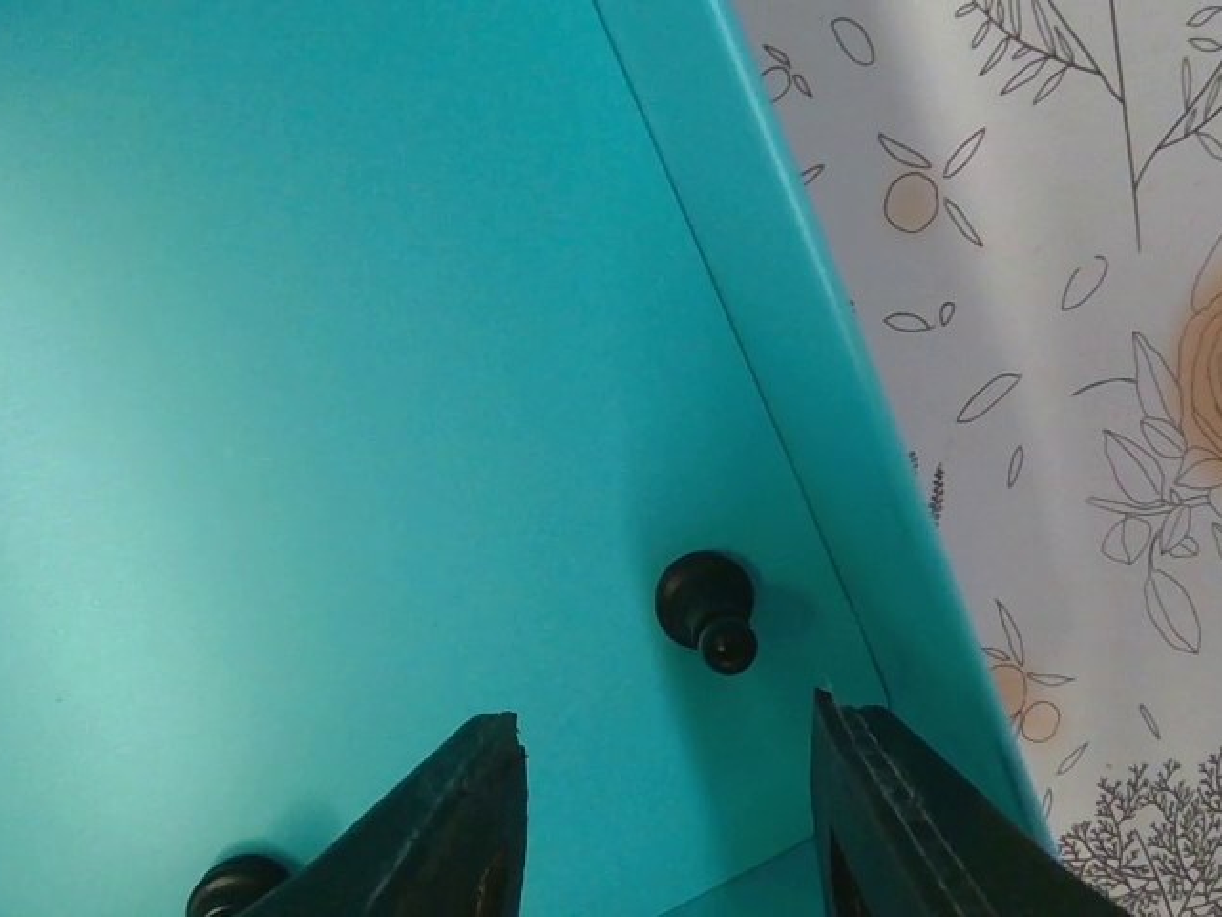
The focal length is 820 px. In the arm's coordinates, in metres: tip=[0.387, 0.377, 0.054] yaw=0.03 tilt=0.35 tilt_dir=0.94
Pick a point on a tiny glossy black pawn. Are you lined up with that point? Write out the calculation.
Tiny glossy black pawn: pixel (703, 591)
Spot straight below the gripper: (637, 636)
Offset right in the picture ≈ 0.009 m
Offset up in the picture ≈ 0.009 m
Picture right, in the arm's axes = (cos(yaw), sin(yaw)) = (cos(0.03), sin(0.03)) = (1.000, 0.030)
Picture up, in the arm's axes = (-sin(yaw), cos(yaw)) = (-0.030, 1.000)
Move = offset right * picture right + offset up * picture up = 0.009 * (1.000, 0.030) + 0.009 * (-0.030, 1.000) = (0.009, 0.009) m
New position = tip + move = (0.387, 0.377) + (0.009, 0.009) = (0.396, 0.386) m
Distance to move = sqrt(0.009^2 + 0.009^2) = 0.013 m
Lined up (within 0.02 m)? 0.013 < 0.02, so yes
